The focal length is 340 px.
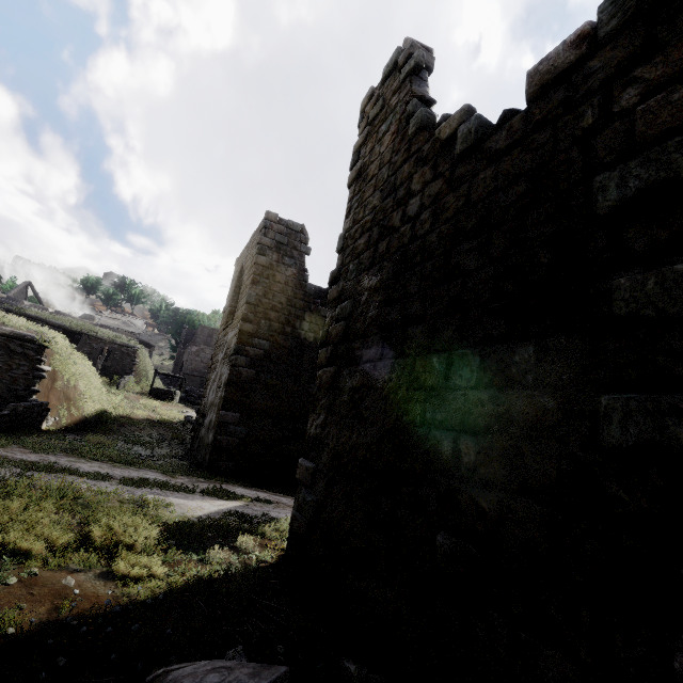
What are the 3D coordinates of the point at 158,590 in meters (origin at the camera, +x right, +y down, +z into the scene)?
(-2.07, 2.82, 3.87)

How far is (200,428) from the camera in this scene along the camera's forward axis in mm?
15344

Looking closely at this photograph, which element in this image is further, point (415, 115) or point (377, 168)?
point (377, 168)

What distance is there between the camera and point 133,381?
24.1m

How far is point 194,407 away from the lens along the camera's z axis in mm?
26516

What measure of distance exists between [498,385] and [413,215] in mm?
2985

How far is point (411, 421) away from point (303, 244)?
12307mm

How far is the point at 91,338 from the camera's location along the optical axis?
82.0 ft

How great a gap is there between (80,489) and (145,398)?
18.3 meters

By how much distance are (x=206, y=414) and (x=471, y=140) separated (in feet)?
46.3

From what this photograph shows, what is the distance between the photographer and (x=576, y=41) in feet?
10.2

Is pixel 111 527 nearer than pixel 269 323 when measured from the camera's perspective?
Yes

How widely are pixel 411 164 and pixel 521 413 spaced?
4.29 meters

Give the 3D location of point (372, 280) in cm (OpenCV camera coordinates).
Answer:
(51, -100, 554)

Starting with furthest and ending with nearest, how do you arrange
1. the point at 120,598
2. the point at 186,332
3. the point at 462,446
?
the point at 186,332 > the point at 120,598 > the point at 462,446

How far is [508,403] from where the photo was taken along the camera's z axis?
2855 millimetres

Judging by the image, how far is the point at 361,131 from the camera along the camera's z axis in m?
7.71

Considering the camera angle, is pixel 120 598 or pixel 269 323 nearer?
pixel 120 598

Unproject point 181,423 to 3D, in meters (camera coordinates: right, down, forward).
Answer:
(-9.40, 4.81, 20.12)

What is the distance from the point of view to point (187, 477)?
31.4 feet

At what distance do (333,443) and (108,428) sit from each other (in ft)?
45.3

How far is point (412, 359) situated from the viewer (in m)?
4.12

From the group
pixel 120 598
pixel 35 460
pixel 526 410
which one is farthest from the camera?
pixel 35 460
